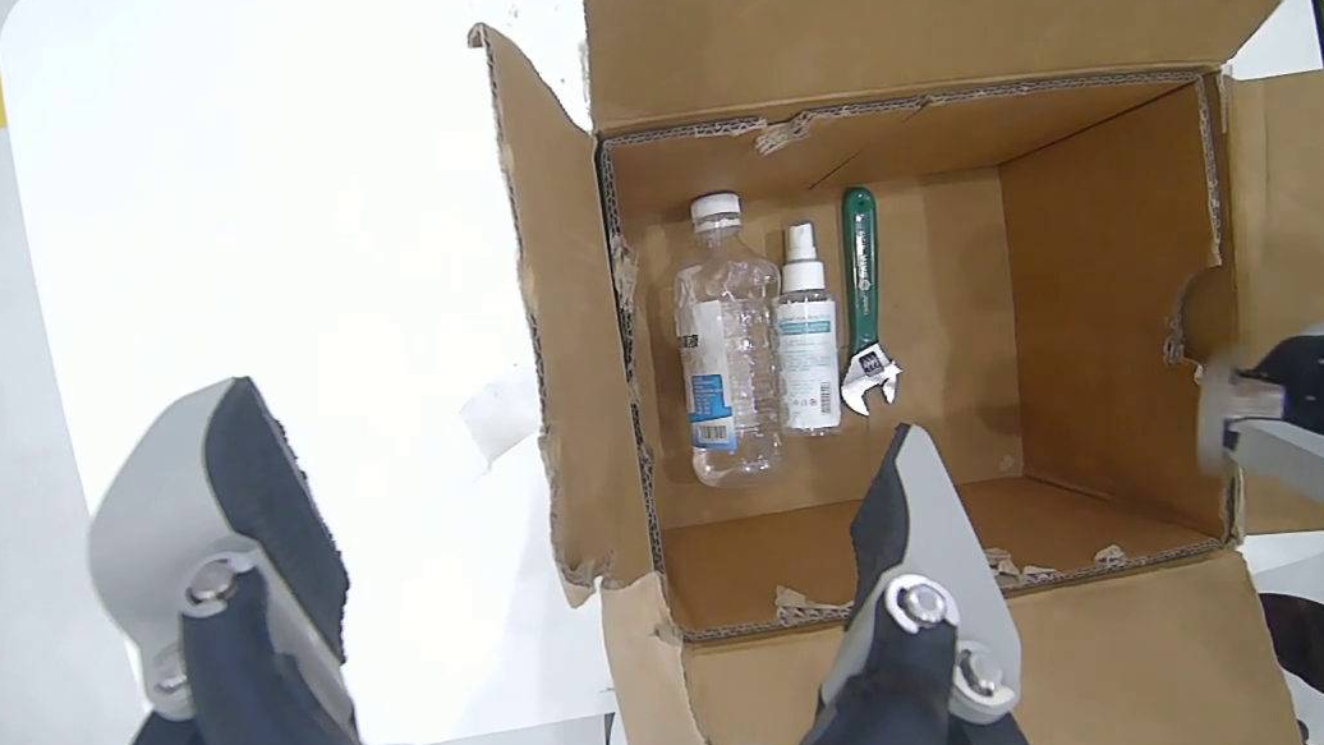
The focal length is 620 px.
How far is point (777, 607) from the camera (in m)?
0.308
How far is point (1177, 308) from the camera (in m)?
0.312
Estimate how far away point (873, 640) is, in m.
0.085
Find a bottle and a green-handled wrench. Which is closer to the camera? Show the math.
Bottle: at (726, 294), depth ≈ 38.3 cm
Green-handled wrench: at (868, 364), depth ≈ 43.2 cm
Depths: 38.3 < 43.2
Answer: bottle
